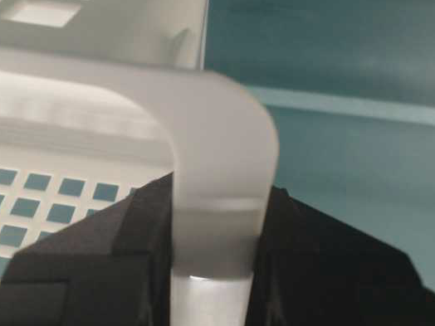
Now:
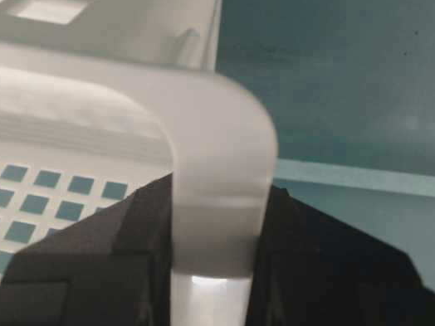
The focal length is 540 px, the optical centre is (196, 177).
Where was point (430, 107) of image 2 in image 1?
[381, 46]
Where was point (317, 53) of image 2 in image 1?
[299, 5]
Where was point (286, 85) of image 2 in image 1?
[277, 30]
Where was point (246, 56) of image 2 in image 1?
[249, 7]
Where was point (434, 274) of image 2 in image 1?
[391, 184]
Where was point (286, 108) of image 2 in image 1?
[277, 47]
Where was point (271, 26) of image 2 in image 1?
out of view
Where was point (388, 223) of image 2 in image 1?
[354, 140]
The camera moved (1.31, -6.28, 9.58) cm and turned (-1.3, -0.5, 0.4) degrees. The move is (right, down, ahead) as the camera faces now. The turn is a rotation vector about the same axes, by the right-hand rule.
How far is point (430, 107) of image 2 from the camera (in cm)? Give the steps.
In image 1: (381, 46)
Lens distortion: small
With the camera's turn undone = (381, 46) rotated by (1.3, 0.5, -0.4) degrees = (386, 31)
Disparity in y = 31 - 107 = -76 px
Pixels from centre = 31 - 177 = -146 px
Depth = (focal length * move down - pixels from centre * move ahead) / disparity = (540 * (-6.28) - (-146) * 9.58) / (-76) = (-3391.2 - (-1398.68)) / (-76) = -1992.52 / (-76) = 26.2 cm
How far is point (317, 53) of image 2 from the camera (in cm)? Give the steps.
In image 1: (299, 5)
Lens distortion: small
With the camera's turn undone = (299, 5) rotated by (1.3, 0.5, -0.4) degrees = (303, -10)
Disparity in y = -10 - 53 = -63 px
Pixels from centre = -10 - 177 = -187 px
Depth = (focal length * move down - pixels from centre * move ahead) / disparity = (540 * (-6.28) - (-187) * 9.58) / (-63) = (-3391.2 - (-1791.46)) / (-63) = -1599.74 / (-63) = 25.4 cm
